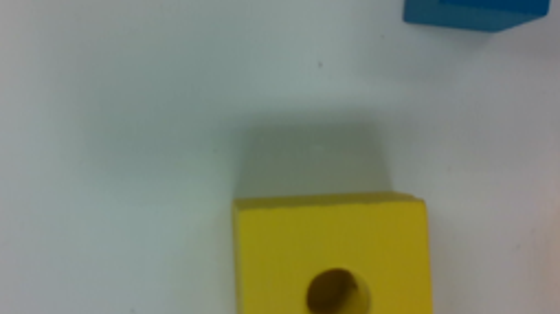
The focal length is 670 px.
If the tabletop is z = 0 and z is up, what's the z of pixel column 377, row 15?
0.000 metres

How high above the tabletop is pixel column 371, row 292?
0.031 metres

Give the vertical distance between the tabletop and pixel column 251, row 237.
0.030 metres

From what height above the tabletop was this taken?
0.202 metres

